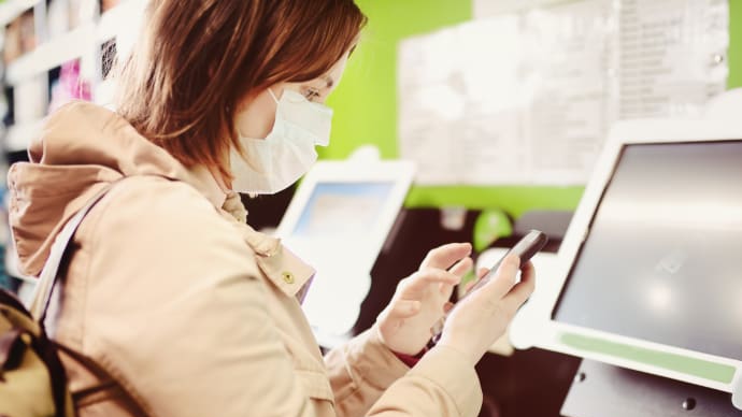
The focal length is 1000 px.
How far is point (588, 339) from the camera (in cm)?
119.8
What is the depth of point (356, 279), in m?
1.608
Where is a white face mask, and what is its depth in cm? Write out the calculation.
Position in the image: (282, 146)
Edges: (240, 191), (322, 104)
Span in the image = sqrt((322 - 240)^2 + (191 - 104)^2) = 120 px
Physical span: about 12.8 cm
Distance from the camera = focal length * physical span / span in the image = 1000 * 12.8 / 120 = 106.7 cm
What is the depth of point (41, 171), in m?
0.918
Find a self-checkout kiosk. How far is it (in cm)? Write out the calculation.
Position in the image: (343, 234)
Edges: (317, 340), (367, 151)
Span in the image = sqrt((367 - 317)^2 + (340 - 151)^2) = 196 px
Physical span: about 33.9 cm
Distance from the camera = focal length * physical span / span in the image = 1000 * 33.9 / 196 = 173.0 cm
